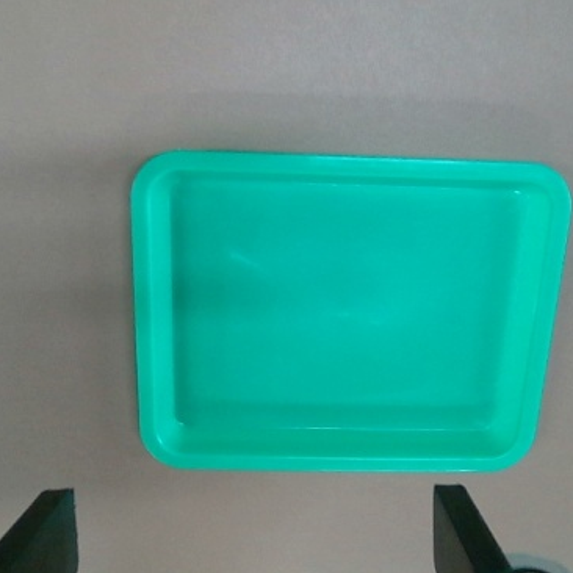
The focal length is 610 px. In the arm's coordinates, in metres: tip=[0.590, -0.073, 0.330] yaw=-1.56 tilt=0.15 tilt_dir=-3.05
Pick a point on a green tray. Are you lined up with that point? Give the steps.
Green tray: pixel (345, 312)
Going straight down, the gripper lands at: (271, 241)
Error right in the picture ≈ 0.059 m
Error up in the picture ≈ -0.061 m
Picture right, in the arm's axes = (cos(yaw), sin(yaw)) = (cos(-1.56), sin(-1.56)) = (0.011, -1.000)
Picture up, in the arm's axes = (-sin(yaw), cos(yaw)) = (1.000, 0.011)
Move = error right × picture right + error up × picture up = 0.059 × (0.011, -1.000) + (-0.061) × (1.000, 0.011) = (-0.060, -0.060) m
Goal = tip + move = (0.590, -0.073) + (-0.060, -0.060) = (0.530, -0.133) m
Length of the move = √((-0.060)² + (-0.060)²) = 0.085 m
Lined up (within 0.02 m)? 0.085 ≥ 0.02, so no
